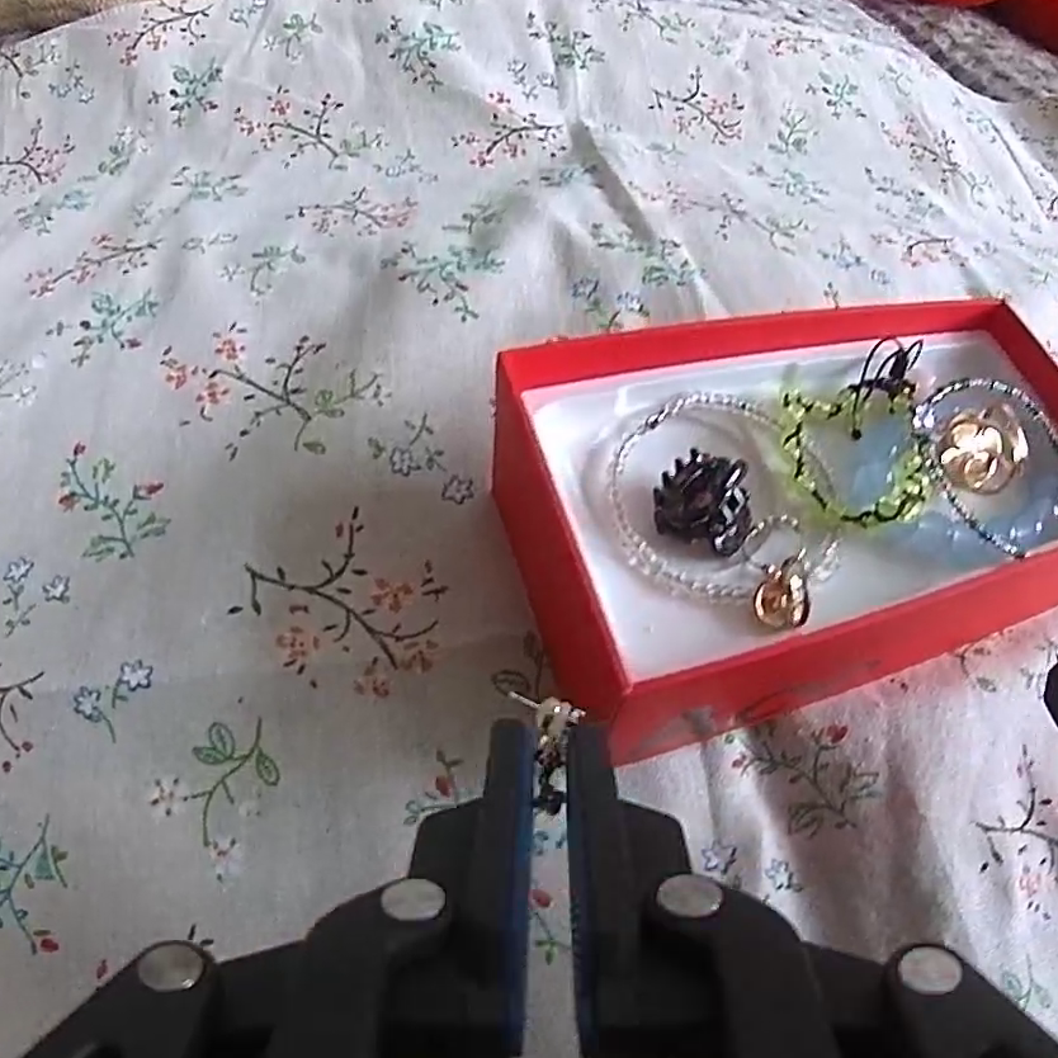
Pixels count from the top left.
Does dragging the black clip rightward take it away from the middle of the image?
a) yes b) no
a) yes
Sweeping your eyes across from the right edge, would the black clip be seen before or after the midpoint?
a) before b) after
a) before
